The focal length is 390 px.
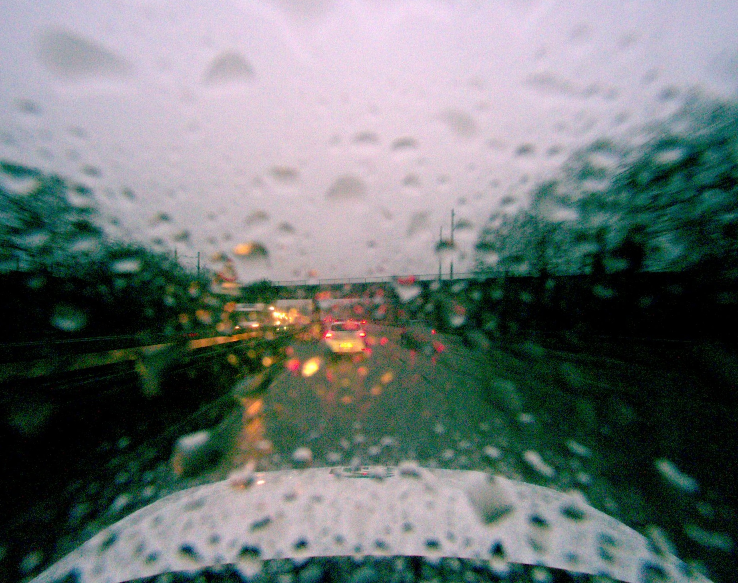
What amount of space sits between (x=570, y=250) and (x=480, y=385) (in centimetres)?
2018

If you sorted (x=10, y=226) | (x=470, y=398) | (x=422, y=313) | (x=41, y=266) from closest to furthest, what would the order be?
1. (x=470, y=398)
2. (x=422, y=313)
3. (x=10, y=226)
4. (x=41, y=266)

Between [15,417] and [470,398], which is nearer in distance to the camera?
[15,417]

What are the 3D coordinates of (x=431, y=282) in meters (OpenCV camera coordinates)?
(7.78, -0.98, 49.17)

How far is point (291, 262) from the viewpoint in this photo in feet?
41.3

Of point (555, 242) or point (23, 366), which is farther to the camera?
point (555, 242)

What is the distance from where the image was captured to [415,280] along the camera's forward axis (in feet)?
167

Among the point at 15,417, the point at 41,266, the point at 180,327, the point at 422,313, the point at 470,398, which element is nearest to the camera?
the point at 15,417

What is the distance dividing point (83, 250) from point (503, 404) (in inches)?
1236

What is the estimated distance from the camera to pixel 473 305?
1827 inches

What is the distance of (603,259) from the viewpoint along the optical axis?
25.3m

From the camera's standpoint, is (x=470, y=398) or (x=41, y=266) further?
(x=41, y=266)

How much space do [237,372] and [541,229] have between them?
917 inches

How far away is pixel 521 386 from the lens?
8609 millimetres

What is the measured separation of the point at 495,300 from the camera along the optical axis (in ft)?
117

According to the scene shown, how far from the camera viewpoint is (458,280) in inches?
1889

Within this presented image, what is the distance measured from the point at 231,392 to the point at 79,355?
2.99m

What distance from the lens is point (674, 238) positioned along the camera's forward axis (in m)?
12.6

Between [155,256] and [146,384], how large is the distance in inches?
179

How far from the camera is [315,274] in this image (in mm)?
12737

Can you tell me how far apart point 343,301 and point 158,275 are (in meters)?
6.28

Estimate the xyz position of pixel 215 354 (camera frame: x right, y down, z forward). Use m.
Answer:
(-4.81, 1.95, 11.94)

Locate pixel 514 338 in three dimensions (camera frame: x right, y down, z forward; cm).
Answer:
(937, 301, 2521)
